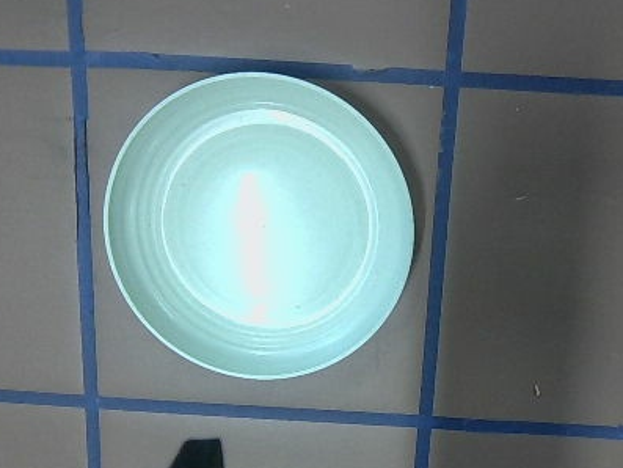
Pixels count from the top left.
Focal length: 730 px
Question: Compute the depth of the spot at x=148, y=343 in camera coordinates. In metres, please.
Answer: 0.517 metres

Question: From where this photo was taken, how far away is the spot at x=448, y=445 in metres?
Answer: 0.500 metres

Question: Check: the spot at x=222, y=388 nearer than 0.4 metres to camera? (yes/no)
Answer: no

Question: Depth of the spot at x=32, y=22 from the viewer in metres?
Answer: 0.498 metres

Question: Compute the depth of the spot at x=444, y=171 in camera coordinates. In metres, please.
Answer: 0.477 metres

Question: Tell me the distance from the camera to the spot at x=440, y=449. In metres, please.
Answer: 0.501 metres

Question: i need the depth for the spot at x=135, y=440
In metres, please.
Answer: 0.527 metres

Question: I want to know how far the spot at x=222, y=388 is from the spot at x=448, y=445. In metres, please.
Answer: 0.165 metres

